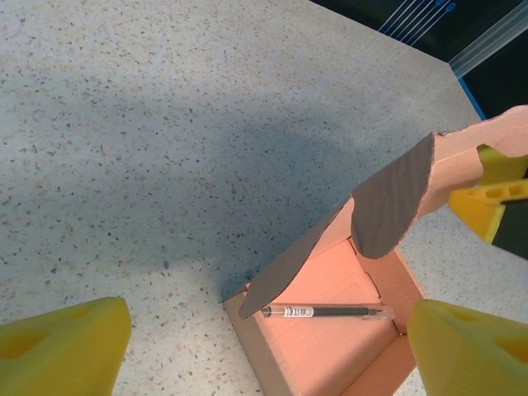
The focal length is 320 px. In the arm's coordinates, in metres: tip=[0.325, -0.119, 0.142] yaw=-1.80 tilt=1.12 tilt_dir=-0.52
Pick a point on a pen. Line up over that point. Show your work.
Pen: pixel (346, 311)
Spot straight below the gripper: (155, 355)
Offset right in the picture ≈ 0.148 m
Offset up in the picture ≈ 0.043 m
Picture right, in the arm's axes = (cos(yaw), sin(yaw)) = (cos(-1.80), sin(-1.80)) = (-0.227, -0.974)
Picture up, in the arm's axes = (-sin(yaw), cos(yaw)) = (0.974, -0.227)
Move = offset right × picture right + offset up × picture up = 0.148 × (-0.227, -0.974) + 0.043 × (0.974, -0.227) = (0.008, -0.154) m
New position = tip + move = (0.325, -0.119) + (0.008, -0.154) = (0.333, -0.273) m
Distance to move = √(0.008² + (-0.154)²) = 0.154 m
Lined up before moving (within 0.02 m)? 0.154 ≥ 0.02, so no
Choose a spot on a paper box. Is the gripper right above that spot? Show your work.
Paper box: pixel (322, 276)
Spot straight below the gripper: (155, 355)
Offset right in the picture ≈ 0.128 m
Offset up in the picture ≈ 0.070 m
Picture right, in the arm's axes = (cos(yaw), sin(yaw)) = (cos(-1.80), sin(-1.80)) = (-0.227, -0.974)
Picture up, in the arm's axes = (-sin(yaw), cos(yaw)) = (0.974, -0.227)
Move = offset right × picture right + offset up × picture up = 0.128 × (-0.227, -0.974) + 0.070 × (0.974, -0.227) = (0.039, -0.141) m
New position = tip + move = (0.325, -0.119) + (0.039, -0.141) = (0.364, -0.260) m
Distance to move = √(0.039² + (-0.141)²) = 0.146 m
Lined up (within 0.02 m)? 0.146 ≥ 0.02, so no
